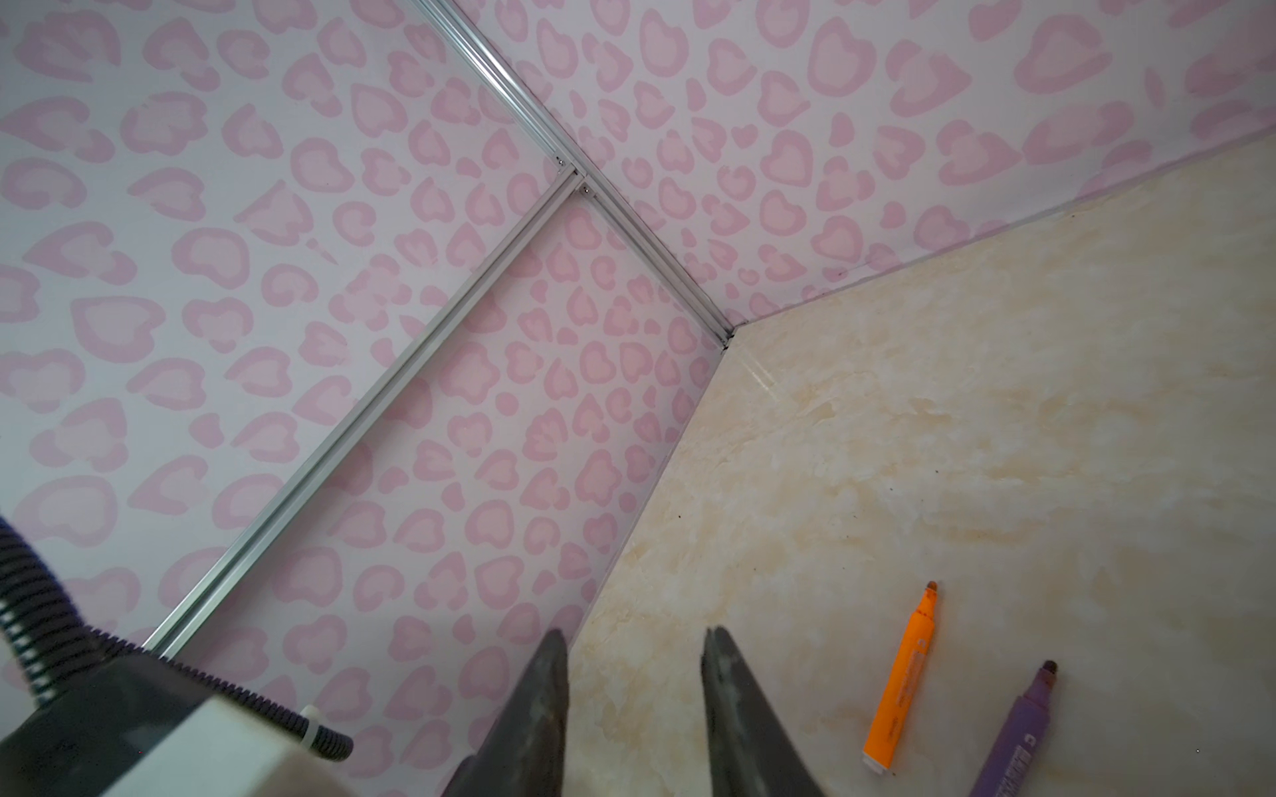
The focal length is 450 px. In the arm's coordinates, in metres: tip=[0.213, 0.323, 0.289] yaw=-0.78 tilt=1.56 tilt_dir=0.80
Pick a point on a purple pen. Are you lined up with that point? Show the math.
Purple pen: at (1015, 732)
Going straight down, the gripper lands: below the image
Offset right in the image ≈ 0.023 m
Offset up in the image ≈ 0.075 m
Image right, in the arm's axes = (cos(yaw), sin(yaw)) = (cos(-0.78), sin(-0.78)) = (0.711, -0.703)
Image up, in the arm's axes = (-sin(yaw), cos(yaw)) = (0.703, 0.711)
Move = offset right × image right + offset up × image up = 0.023 × (0.711, -0.703) + 0.075 × (0.703, 0.711) = (0.069, 0.037) m
New position = tip + move = (0.213, 0.323) + (0.069, 0.037) = (0.282, 0.360) m
Distance to move = √(0.069² + 0.037²) = 0.078 m
Lined up (within 0.02 m)? 0.078 ≥ 0.02, so no
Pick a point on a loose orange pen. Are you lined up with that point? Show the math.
Loose orange pen: at (901, 679)
Going straight down, the gripper lands: below the image
Offset right in the image ≈ -0.018 m
Offset up in the image ≈ 0.122 m
Image right, in the arm's axes = (cos(yaw), sin(yaw)) = (cos(-0.78), sin(-0.78)) = (0.711, -0.703)
Image up, in the arm's axes = (-sin(yaw), cos(yaw)) = (0.703, 0.711)
Move = offset right × image right + offset up × image up = -0.018 × (0.711, -0.703) + 0.122 × (0.703, 0.711) = (0.073, 0.099) m
New position = tip + move = (0.213, 0.323) + (0.073, 0.099) = (0.286, 0.422) m
Distance to move = √(0.073² + 0.099²) = 0.123 m
Lined up (within 0.02 m)? 0.123 ≥ 0.02, so no
